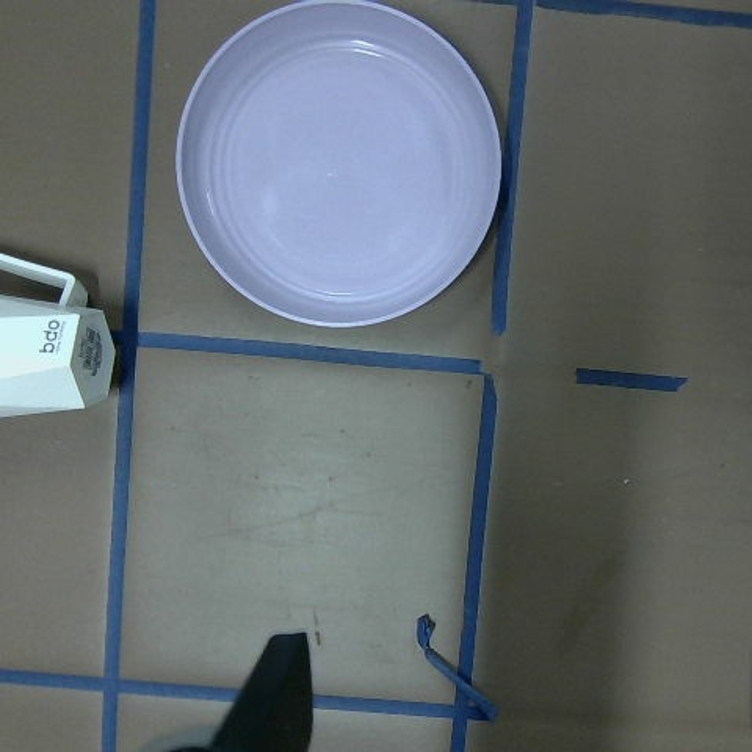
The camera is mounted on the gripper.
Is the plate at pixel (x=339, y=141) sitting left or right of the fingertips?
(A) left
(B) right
A
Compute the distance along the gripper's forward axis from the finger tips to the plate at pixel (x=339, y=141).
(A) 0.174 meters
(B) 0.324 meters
B
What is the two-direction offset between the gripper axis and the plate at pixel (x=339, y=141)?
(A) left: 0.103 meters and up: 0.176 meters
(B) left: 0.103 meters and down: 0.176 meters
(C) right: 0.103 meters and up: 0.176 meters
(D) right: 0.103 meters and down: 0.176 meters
A
